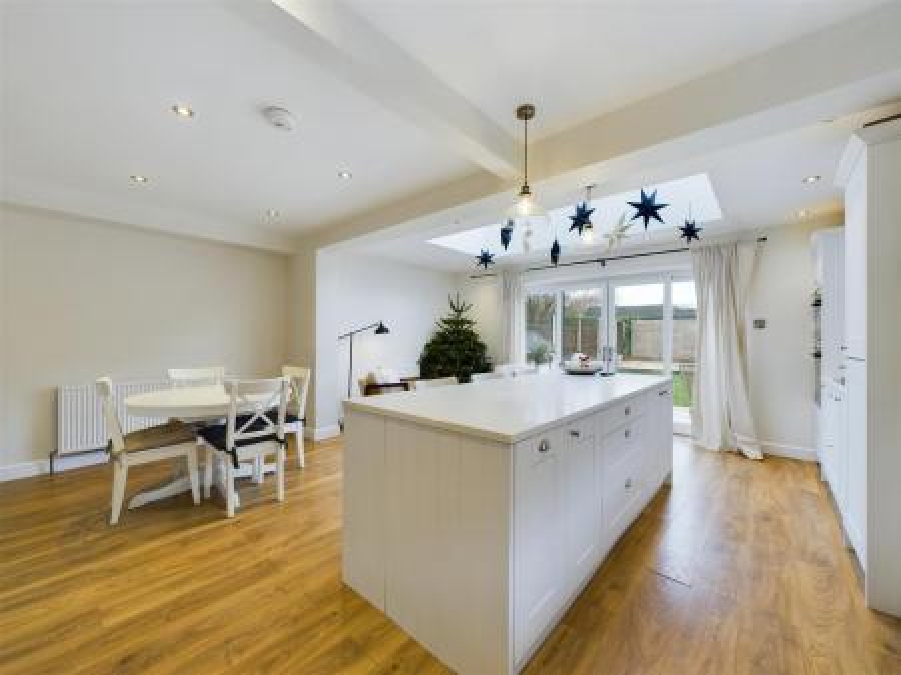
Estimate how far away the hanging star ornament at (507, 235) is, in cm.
313.5
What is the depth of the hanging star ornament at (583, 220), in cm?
278.3
